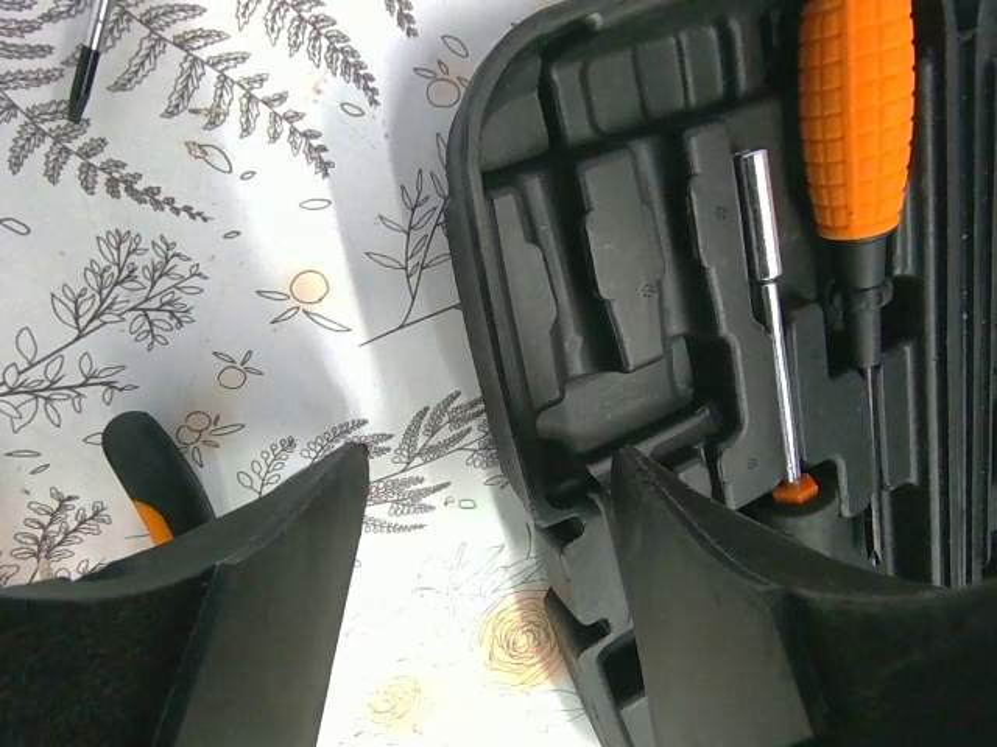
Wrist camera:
In order to align with the orange-handled screwdriver seen at (857, 42), should the arm translate left or right?
right
The tool case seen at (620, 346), left or right of the fingertips, and how much, in mm?
right 33
